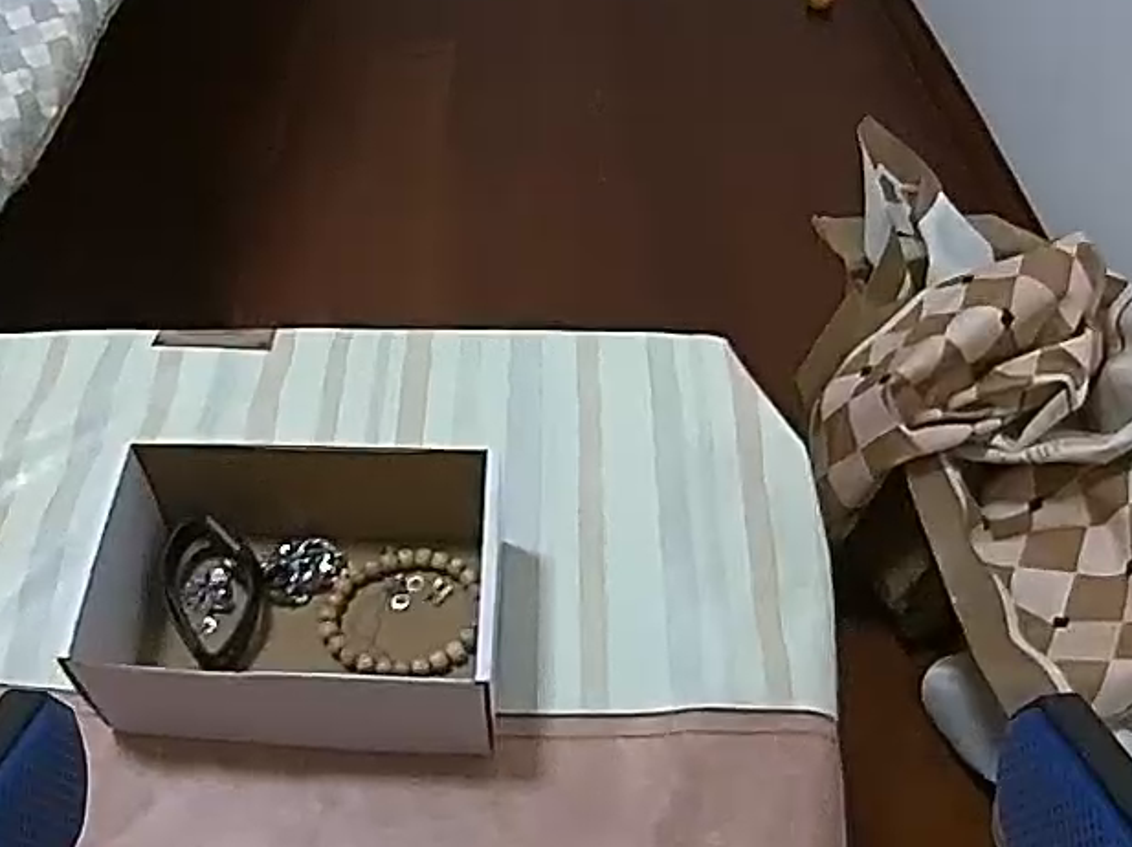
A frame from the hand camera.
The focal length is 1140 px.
- how wide the small cardboard box at x=367, y=497 is? Give it in centimetres. Digits only.
= 19.0
- From where this photo was taken, how far away is the small cardboard box at x=367, y=497? Give it in centimetres. Digits only.
= 53.0
- How far from the pale striped cloth at x=663, y=572 is the small cardboard box at x=367, y=497? Give it in centimetres. Digits only.
= 14.7
